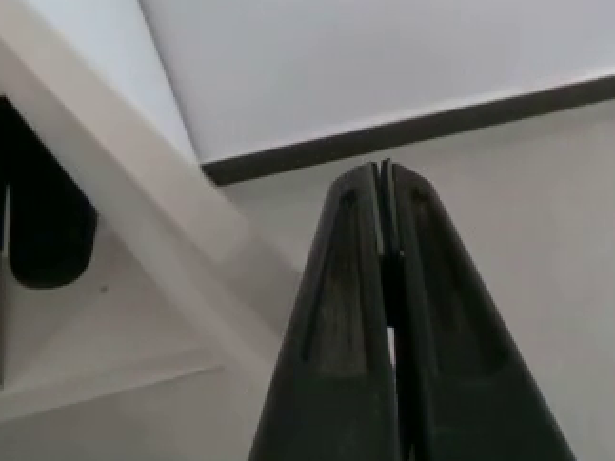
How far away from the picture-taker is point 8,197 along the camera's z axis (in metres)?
0.625

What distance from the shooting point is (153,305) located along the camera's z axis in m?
0.775

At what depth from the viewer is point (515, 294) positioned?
2.880 ft

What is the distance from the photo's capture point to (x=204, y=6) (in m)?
0.555

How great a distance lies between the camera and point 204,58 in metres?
0.616
